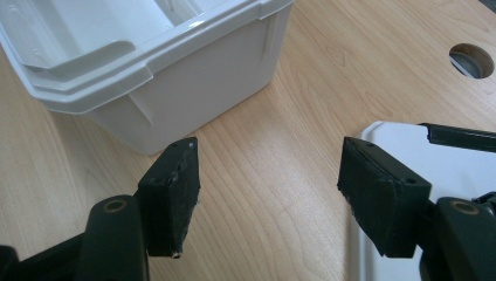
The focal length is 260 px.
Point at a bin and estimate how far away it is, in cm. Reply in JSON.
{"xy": [145, 64], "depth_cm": 12.9}
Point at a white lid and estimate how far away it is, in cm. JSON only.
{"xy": [102, 59], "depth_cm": 12.5}
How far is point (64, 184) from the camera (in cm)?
23.3
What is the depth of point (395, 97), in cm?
27.4
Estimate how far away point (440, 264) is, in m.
0.060
